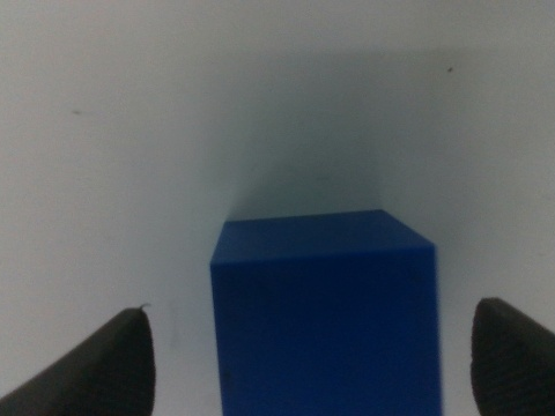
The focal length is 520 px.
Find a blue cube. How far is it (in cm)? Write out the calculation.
Location: (324, 312)
Edges: (216, 319), (437, 311)
Size in the image = sqrt((437 - 216)**2 + (319 - 311)**2) = 221 px
True size ~ 5.5 cm
Depth = focal length * true size / size in the image = 520 * 5.5 / 221 = 12.9 cm
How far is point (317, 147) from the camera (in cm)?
16.4
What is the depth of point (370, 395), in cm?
12.8
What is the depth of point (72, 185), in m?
0.158
